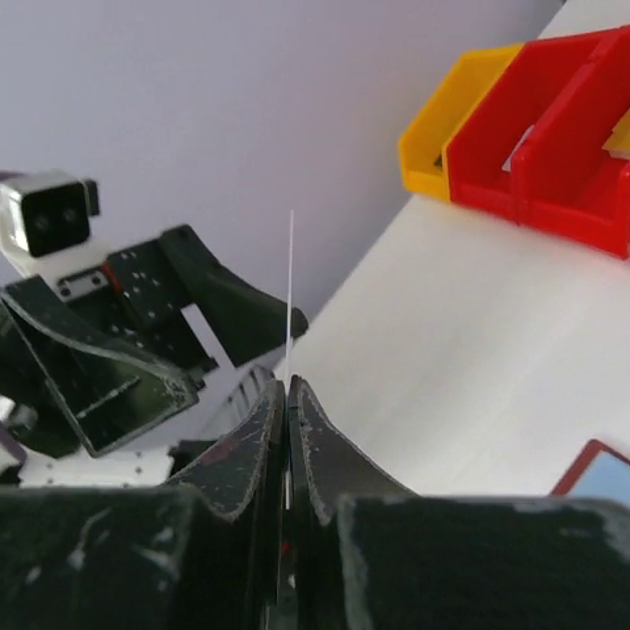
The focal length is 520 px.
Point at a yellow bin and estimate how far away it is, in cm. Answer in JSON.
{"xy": [423, 145], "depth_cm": 68.1}
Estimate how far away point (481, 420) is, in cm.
44.7
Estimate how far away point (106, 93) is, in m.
0.640
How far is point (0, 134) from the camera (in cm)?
62.5
